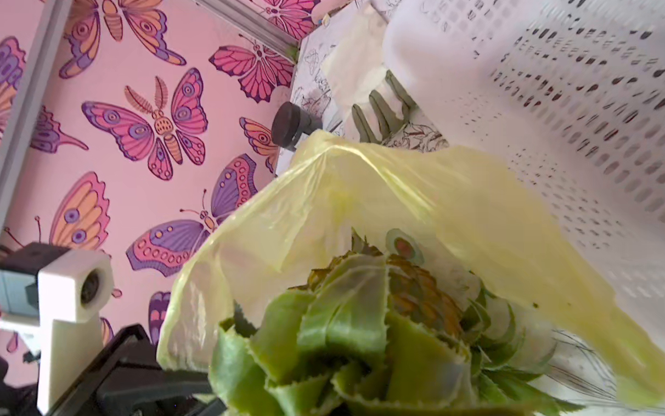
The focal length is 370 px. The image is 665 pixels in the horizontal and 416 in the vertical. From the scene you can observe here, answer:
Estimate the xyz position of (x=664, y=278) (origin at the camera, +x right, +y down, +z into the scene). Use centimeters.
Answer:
(21.6, 4.3, 23.4)

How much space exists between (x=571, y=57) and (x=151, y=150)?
642 mm

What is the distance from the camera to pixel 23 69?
581 millimetres

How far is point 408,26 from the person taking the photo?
35.8 centimetres

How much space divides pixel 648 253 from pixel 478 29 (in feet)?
0.789

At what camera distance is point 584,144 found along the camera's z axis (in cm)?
29.5

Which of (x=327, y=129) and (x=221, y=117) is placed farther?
(x=221, y=117)

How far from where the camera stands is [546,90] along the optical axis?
332 mm

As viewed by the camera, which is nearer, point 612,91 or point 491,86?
point 612,91

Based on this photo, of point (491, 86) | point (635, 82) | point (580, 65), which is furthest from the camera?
point (491, 86)

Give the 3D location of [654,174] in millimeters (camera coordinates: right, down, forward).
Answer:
(222, -21, 252)

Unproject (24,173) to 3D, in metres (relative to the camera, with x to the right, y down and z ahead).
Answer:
(-0.464, -0.047, 0.572)

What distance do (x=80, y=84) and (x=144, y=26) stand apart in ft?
0.501

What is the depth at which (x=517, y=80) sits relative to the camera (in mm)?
359

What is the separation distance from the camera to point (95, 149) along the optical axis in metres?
0.629

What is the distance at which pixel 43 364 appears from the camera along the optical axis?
0.209 meters

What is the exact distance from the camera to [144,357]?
0.238 metres

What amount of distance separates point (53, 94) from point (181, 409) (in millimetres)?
567

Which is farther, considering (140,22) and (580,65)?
(140,22)

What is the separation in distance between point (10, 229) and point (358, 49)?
579 mm

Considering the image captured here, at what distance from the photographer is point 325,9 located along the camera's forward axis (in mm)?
746

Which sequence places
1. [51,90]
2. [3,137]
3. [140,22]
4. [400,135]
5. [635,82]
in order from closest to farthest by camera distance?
[635,82]
[400,135]
[3,137]
[51,90]
[140,22]
